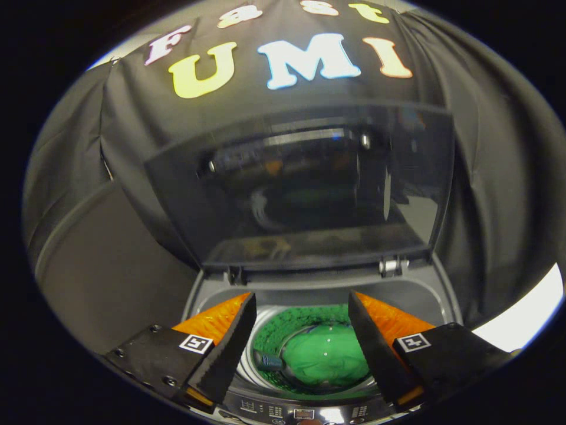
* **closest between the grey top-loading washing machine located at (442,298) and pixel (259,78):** The grey top-loading washing machine located at (442,298)
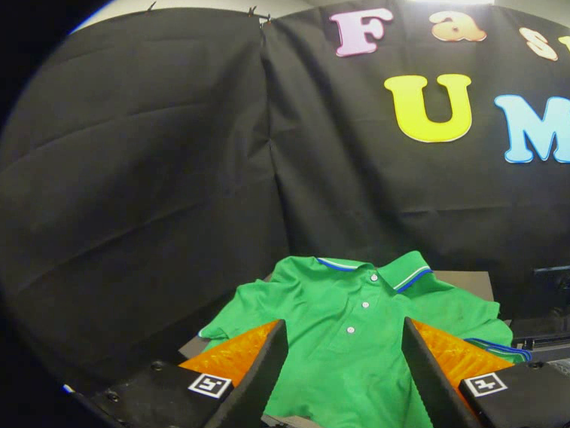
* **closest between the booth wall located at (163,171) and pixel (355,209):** The booth wall located at (163,171)
